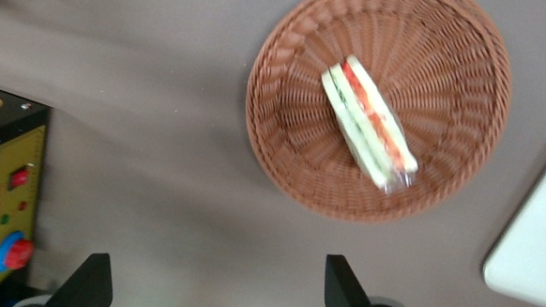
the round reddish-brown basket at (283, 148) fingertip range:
32 centimeters
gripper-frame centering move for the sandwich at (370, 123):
right 14 centimeters; up 4 centimeters
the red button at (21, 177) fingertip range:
43 centimeters
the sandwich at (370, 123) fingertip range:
28 centimeters
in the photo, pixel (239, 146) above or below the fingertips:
above
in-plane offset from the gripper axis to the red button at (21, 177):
left 29 centimeters; down 5 centimeters
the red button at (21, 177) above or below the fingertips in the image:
above
